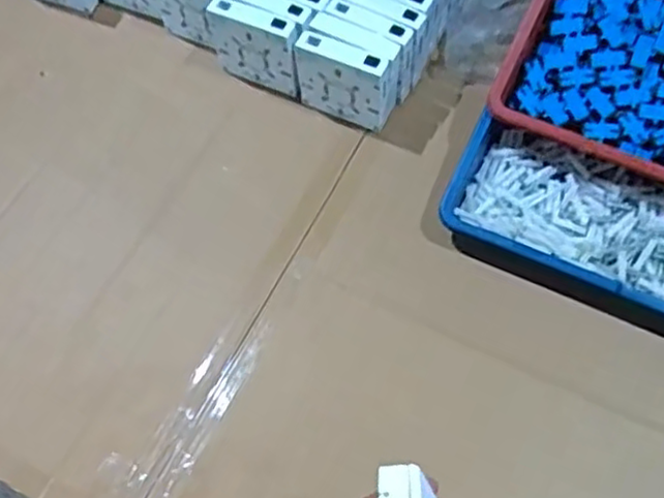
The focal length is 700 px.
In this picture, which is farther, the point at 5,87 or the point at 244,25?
the point at 5,87

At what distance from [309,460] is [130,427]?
0.147 meters

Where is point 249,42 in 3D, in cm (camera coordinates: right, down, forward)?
(-7.8, -19.5, 66.5)

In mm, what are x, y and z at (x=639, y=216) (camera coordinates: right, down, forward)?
(261, -28, 596)

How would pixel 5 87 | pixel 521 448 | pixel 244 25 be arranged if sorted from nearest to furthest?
pixel 521 448 < pixel 244 25 < pixel 5 87

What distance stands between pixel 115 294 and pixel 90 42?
29.7 centimetres

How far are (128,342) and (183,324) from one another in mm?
49

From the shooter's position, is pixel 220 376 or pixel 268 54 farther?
pixel 268 54

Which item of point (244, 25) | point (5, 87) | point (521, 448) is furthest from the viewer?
point (5, 87)

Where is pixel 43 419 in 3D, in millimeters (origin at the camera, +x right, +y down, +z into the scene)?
(-234, 139, 573)

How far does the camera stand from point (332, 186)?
0.658 metres

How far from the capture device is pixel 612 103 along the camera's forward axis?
0.597m

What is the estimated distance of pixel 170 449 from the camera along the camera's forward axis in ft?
1.825

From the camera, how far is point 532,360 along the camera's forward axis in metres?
0.599

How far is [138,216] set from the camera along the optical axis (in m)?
0.664

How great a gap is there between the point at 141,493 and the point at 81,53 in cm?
46.2

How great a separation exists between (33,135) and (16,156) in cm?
2.8

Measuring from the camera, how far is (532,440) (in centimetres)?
57.1

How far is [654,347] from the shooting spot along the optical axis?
22.80 inches

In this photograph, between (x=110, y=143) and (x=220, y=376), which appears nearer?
(x=220, y=376)

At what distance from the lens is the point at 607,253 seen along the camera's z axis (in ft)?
1.919

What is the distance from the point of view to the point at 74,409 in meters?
0.577

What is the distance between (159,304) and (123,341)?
0.044 metres
